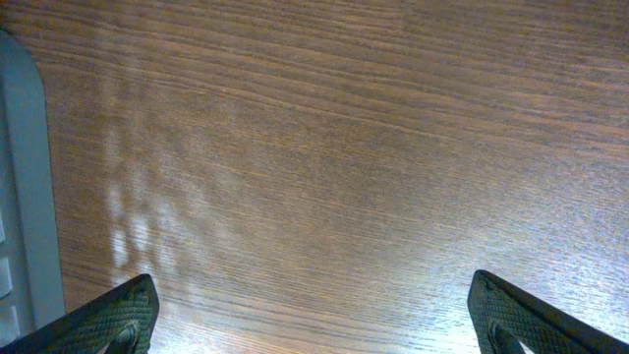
| point 234,20 distance from viewpoint | 7.3 inches |
| point 569,226–point 223,30 distance | 9.2 inches |
| point 266,266/point 366,147 farther from lens | point 266,266 |
| point 223,30 depth from viewpoint | 7.4 inches |
| point-to-point distance point 234,20–point 92,57 | 4.0 inches |
| point 266,266–point 366,147 distance | 4.3 inches |
| point 92,57 camera range | 8.1 inches |
| range to point 569,226 | 7.3 inches |
